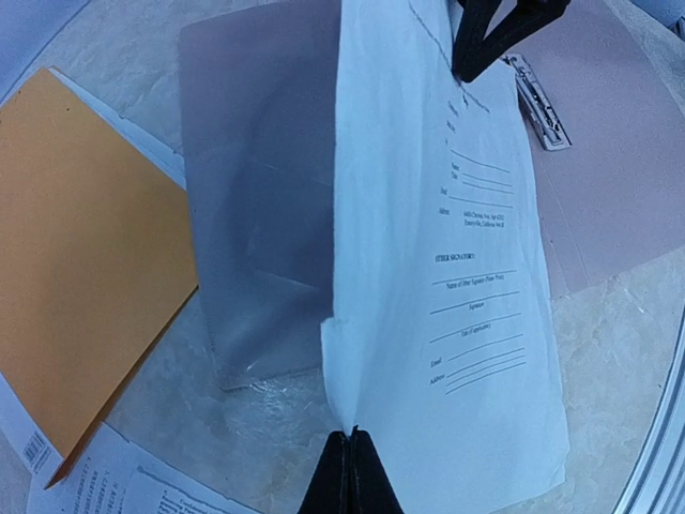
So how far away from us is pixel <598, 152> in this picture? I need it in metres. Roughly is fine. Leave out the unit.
0.25
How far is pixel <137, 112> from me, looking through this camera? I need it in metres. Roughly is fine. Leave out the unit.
0.26
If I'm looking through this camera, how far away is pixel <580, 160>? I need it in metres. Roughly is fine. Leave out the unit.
0.25
